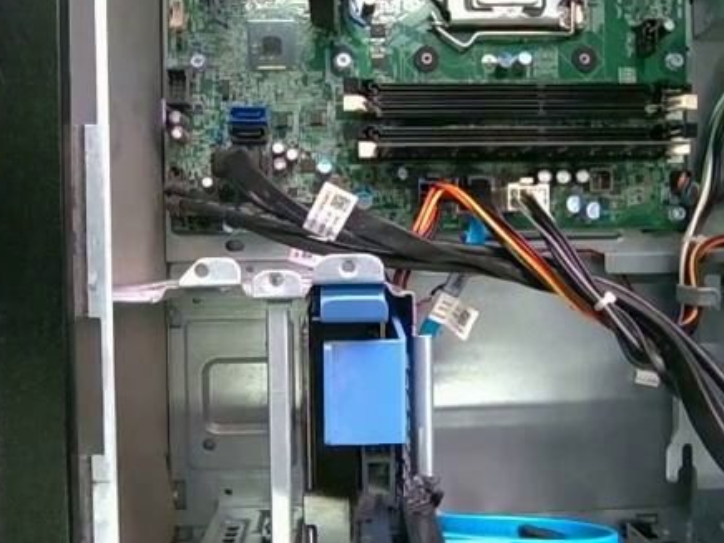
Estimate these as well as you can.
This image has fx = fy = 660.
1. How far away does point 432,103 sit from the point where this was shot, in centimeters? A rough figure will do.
Close to 30 centimeters.
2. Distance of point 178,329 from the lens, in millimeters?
Somewhere near 315 millimeters.
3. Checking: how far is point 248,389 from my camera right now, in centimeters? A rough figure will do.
About 32 centimeters from the camera.
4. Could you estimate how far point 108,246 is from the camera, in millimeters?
Looks like 152 millimeters.
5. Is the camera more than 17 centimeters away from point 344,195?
Yes
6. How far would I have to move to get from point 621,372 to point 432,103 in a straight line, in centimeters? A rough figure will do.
Somewhere around 16 centimeters.
